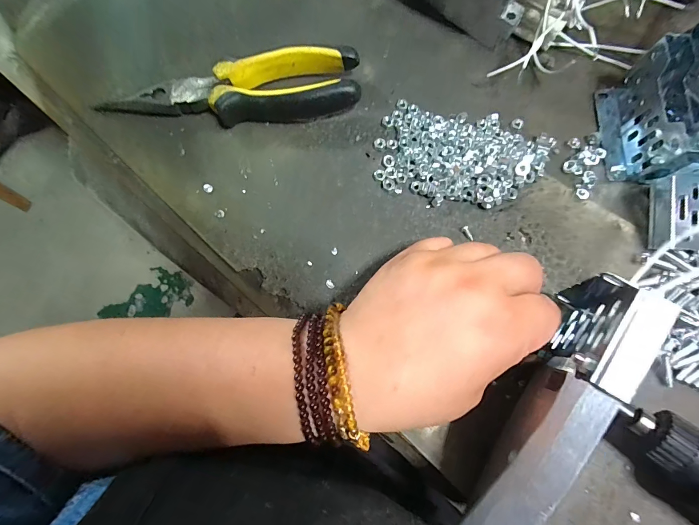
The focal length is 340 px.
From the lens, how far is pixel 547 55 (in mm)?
247

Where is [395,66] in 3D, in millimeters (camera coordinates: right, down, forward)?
(35, -149, 256)

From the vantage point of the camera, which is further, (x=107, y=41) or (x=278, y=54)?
(x=107, y=41)

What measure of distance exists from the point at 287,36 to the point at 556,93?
0.209 meters

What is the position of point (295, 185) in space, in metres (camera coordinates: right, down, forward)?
(-0.037, -0.053, 0.233)

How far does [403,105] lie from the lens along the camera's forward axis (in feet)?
0.803

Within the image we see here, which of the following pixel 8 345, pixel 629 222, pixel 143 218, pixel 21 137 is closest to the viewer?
pixel 8 345

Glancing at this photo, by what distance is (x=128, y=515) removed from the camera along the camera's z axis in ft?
0.420

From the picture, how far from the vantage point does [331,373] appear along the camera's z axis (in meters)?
0.147

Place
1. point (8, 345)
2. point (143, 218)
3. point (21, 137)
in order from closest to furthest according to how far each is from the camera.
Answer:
point (8, 345), point (143, 218), point (21, 137)

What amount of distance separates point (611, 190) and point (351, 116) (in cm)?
18.7

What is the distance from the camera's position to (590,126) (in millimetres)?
239

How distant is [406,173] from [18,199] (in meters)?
1.377

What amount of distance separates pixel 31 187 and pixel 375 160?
1.358m

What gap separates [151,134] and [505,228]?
258 mm

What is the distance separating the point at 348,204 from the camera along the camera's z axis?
0.753ft

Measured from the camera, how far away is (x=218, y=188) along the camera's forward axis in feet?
0.771

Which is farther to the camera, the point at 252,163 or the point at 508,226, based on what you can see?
the point at 252,163

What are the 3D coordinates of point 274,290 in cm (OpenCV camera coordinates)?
(-4.8, 1.8, 21.2)

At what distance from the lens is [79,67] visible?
258 mm

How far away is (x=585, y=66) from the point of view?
250 mm

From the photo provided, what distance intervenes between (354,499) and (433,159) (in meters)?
0.200

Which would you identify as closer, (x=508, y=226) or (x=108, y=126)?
(x=508, y=226)
